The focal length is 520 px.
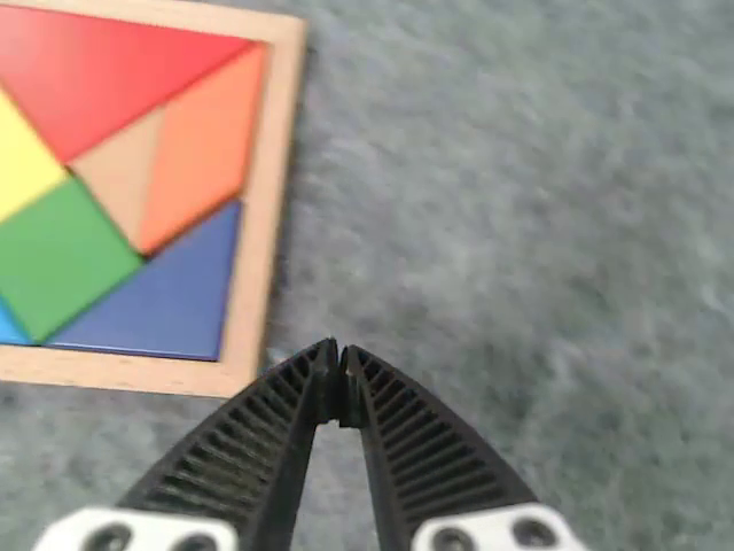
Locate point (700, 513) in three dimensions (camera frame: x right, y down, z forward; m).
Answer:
(0.103, 0.074, 0.158)

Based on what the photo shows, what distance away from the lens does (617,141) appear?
175mm

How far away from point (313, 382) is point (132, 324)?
68 millimetres

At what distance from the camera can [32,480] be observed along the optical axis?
14.9 centimetres

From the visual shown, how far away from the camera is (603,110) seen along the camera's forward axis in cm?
17.7

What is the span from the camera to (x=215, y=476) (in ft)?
0.279

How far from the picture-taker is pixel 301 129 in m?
0.170

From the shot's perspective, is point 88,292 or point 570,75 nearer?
point 88,292

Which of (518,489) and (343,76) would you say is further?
(343,76)

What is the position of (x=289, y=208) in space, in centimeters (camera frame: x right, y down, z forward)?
(-2.3, -2.0, 16.6)

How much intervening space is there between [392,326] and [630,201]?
89mm

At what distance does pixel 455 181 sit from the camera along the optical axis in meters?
0.170

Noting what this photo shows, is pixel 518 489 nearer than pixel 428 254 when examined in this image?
Yes

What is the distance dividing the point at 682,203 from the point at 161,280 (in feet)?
0.550

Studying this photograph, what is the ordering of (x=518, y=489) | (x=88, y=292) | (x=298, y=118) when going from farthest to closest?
(x=298, y=118) > (x=88, y=292) > (x=518, y=489)

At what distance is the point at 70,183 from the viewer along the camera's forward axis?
0.153 m

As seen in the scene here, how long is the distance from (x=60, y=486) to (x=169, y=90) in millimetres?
120

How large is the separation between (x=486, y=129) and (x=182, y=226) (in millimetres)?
102

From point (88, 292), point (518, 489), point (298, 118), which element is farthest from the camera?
point (298, 118)

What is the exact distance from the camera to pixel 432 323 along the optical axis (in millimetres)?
163

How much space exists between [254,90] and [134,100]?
0.036 metres

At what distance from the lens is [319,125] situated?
6.70 inches

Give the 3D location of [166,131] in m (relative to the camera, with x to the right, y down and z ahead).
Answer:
(-0.059, -0.042, 0.159)
